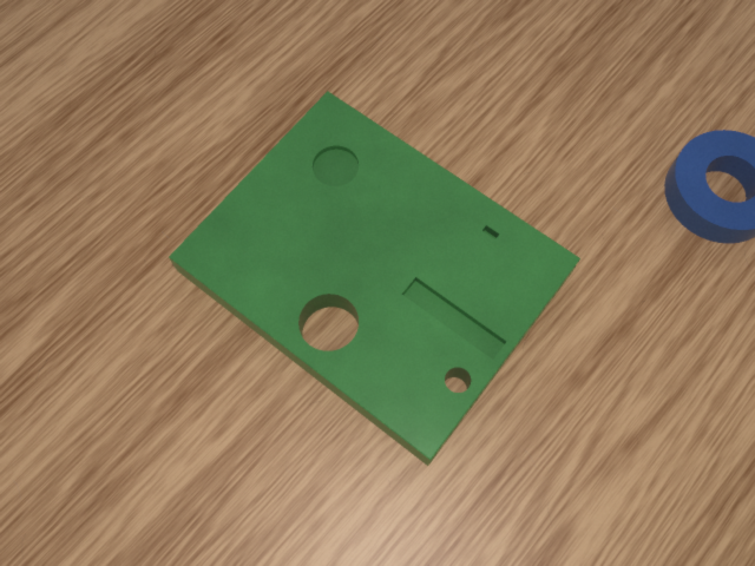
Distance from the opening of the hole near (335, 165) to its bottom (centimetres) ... 0.4cm
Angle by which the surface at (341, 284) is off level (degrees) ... 0 deg
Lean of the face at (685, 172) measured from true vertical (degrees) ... 90 deg
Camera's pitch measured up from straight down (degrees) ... 22 deg
